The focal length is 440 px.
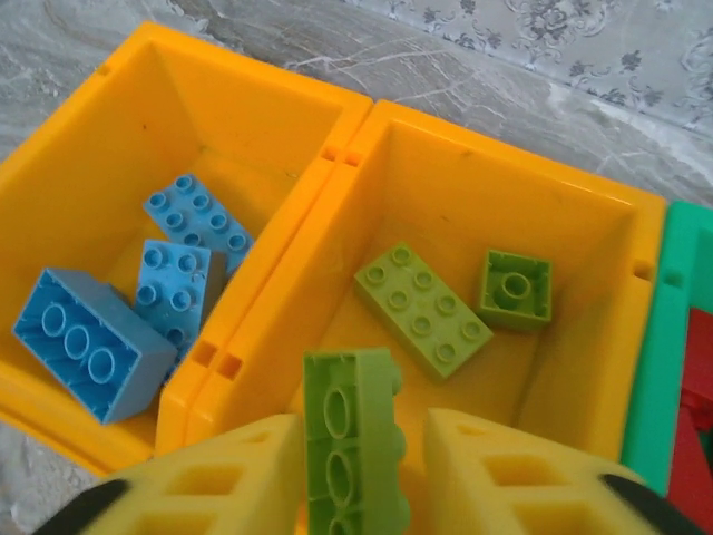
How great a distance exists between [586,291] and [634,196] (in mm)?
40

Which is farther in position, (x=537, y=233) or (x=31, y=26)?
(x=31, y=26)

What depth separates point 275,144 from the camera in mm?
227

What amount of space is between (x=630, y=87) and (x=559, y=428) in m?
0.260

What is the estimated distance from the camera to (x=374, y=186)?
0.633 feet

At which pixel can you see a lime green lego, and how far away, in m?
(351,440), 0.093 m

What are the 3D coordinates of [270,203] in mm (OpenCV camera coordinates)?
(-50, -37, 249)

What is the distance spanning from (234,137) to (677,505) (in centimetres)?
25.7

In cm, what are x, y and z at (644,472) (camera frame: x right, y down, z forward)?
(8.1, 5.8, 12.2)

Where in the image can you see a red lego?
(696,446)

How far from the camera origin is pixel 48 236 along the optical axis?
19.0cm

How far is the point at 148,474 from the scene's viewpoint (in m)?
0.065

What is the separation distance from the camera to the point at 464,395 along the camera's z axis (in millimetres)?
204

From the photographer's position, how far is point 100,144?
0.197m

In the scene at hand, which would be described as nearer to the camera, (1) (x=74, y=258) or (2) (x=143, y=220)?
(1) (x=74, y=258)

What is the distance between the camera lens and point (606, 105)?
0.287 meters

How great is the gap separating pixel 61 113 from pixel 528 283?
21.7cm

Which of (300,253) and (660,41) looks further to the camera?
(660,41)

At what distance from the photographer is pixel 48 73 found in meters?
0.301

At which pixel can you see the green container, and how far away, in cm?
(663,369), 13.4 cm
